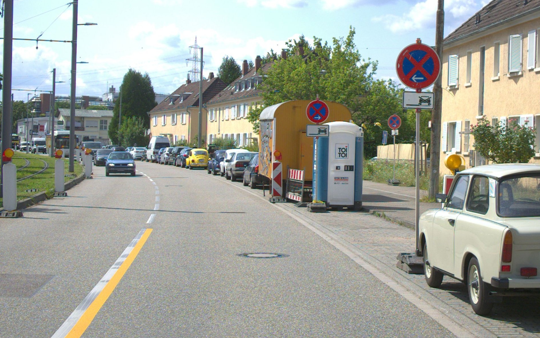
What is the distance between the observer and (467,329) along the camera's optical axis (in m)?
8.66

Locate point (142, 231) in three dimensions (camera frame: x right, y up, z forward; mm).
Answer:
(-2438, -1179, 18687)

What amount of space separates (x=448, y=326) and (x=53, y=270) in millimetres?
5748

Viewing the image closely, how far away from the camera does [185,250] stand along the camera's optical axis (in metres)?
15.3

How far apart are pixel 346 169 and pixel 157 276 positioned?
45.2ft

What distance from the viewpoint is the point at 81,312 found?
9234 mm

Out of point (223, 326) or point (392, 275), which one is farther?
point (392, 275)

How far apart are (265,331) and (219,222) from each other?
488 inches

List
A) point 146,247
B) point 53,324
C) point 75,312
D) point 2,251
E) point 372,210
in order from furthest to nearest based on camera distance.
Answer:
point 372,210 > point 146,247 > point 2,251 > point 75,312 > point 53,324

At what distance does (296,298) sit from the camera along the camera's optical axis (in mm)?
10353

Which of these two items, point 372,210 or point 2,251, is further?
point 372,210

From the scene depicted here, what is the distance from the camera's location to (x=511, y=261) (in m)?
8.44

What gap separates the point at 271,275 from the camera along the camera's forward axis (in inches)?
484

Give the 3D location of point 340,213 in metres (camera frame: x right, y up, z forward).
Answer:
(1.76, -1.11, 24.44)

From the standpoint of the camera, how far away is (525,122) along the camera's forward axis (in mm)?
32294

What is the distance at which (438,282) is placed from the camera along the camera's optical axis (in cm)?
1117

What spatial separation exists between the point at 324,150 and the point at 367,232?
34.1 feet

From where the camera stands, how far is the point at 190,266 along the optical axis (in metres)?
13.1

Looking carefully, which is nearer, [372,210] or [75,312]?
[75,312]

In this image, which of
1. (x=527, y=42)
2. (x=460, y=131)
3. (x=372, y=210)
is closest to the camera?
(x=372, y=210)

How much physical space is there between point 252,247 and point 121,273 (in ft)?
12.9

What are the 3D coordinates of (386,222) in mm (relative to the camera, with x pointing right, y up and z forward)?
(2558, -1177, 21462)

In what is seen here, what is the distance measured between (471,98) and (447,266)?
32.3m
